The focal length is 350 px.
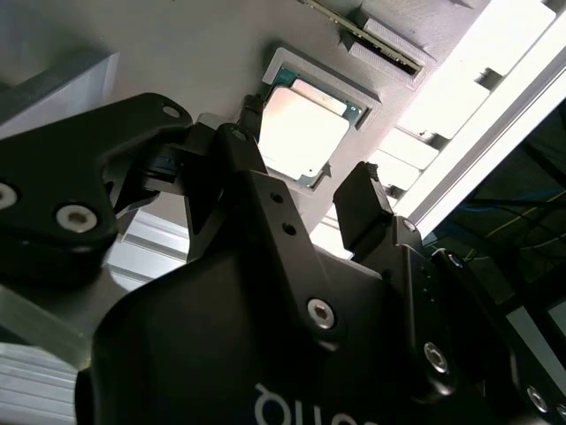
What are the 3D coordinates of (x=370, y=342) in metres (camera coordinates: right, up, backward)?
(0.020, -0.029, -0.079)

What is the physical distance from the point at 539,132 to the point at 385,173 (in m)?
1.12

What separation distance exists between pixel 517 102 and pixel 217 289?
196 mm

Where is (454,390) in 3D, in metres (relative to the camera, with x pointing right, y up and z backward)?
(0.036, -0.038, -0.073)

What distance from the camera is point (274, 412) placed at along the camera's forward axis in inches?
2.24

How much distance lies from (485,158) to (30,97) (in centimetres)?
22.5

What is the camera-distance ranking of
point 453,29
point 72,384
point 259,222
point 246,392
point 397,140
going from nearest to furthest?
point 246,392 → point 259,222 → point 453,29 → point 397,140 → point 72,384

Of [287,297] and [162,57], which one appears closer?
[287,297]

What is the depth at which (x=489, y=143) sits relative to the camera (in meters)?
0.20

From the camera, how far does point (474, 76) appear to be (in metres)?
0.18

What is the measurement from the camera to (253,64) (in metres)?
0.17

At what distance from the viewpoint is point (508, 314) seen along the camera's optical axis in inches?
59.67

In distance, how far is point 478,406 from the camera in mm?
79

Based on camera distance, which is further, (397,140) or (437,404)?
(397,140)

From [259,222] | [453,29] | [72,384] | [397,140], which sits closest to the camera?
[259,222]

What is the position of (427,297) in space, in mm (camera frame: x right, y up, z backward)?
(39, -23, -93)

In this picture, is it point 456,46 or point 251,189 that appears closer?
point 251,189

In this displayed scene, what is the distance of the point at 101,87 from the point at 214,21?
2.55 inches

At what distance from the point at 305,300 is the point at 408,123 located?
6.25 inches

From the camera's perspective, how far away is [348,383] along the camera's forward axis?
6.7 centimetres

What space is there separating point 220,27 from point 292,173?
0.08 metres

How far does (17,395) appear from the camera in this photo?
41.9 cm

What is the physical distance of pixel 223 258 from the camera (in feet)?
0.26
